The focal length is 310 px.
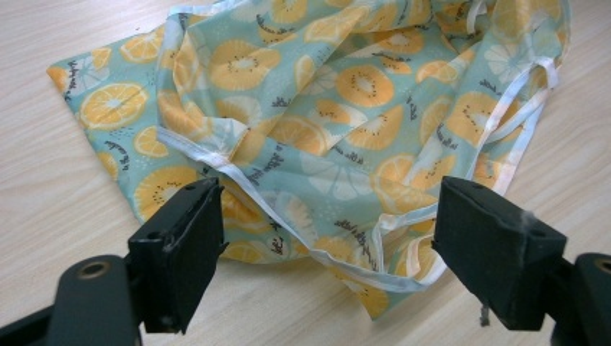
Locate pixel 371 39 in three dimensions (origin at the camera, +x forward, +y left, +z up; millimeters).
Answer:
(267, -56, 115)

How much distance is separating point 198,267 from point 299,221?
0.085 metres

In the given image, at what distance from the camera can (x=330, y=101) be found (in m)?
0.236

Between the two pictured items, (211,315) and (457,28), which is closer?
(211,315)

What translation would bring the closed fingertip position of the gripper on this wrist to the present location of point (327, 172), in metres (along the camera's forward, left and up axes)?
(0.048, -0.002, 0.008)

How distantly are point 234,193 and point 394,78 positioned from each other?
0.165 m

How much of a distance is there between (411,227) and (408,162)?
0.158 feet

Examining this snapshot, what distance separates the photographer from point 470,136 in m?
0.195

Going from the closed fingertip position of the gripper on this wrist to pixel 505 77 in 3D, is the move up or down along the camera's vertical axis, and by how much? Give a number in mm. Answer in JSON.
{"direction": "up", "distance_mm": 75}

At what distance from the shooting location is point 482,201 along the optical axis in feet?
0.257

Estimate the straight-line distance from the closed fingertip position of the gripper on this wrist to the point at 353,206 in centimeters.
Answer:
5.3

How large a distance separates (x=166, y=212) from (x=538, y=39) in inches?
11.16

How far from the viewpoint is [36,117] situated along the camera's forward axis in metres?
0.265

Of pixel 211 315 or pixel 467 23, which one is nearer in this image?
pixel 211 315

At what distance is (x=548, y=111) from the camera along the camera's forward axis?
224 mm

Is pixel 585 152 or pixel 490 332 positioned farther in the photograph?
pixel 585 152

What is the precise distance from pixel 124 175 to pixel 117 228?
1.35 inches

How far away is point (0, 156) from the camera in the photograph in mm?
242

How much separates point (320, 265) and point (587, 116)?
0.215m

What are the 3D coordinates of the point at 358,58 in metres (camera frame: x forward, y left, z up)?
(0.257, -0.043, 0.095)

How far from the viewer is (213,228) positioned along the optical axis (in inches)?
3.61

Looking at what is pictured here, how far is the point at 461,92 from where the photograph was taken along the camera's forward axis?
0.213m

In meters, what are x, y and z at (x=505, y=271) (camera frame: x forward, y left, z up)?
(0.068, -0.044, -0.022)

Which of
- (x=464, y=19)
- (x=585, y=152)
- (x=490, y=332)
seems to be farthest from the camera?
(x=464, y=19)

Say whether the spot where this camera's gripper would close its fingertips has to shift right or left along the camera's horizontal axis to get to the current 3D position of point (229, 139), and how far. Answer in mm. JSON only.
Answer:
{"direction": "left", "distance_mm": 47}

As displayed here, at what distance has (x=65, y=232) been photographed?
199 mm

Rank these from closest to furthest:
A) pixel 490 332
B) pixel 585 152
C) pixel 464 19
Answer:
pixel 490 332, pixel 585 152, pixel 464 19
